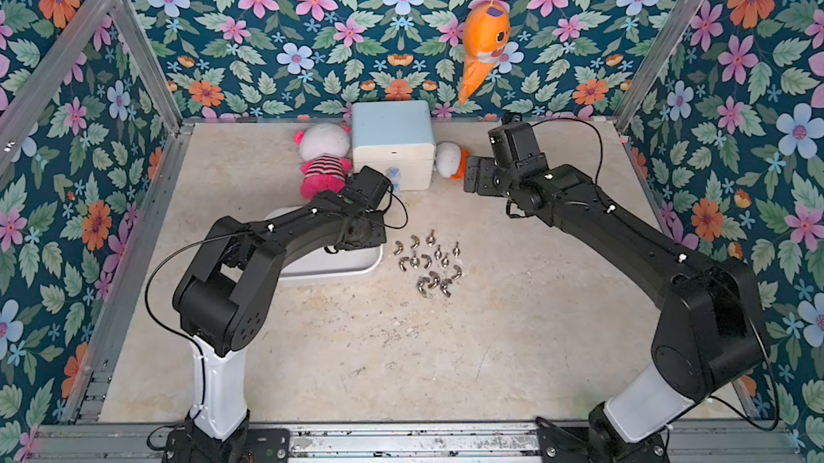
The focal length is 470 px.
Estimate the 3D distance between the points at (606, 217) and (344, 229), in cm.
35.0
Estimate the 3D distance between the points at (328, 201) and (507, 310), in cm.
45.1
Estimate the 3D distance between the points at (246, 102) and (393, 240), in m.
0.55
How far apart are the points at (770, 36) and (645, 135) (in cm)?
40.0
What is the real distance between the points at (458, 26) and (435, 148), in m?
0.30
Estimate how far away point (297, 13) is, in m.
1.03
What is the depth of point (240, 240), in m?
0.55
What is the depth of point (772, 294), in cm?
80.8
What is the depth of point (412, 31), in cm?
106.8
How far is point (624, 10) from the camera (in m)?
1.02
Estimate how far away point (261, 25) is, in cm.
104.9
